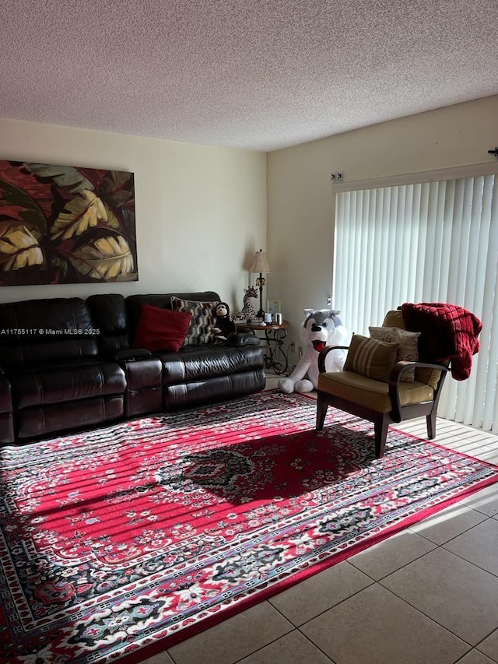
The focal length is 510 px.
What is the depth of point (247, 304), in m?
5.562
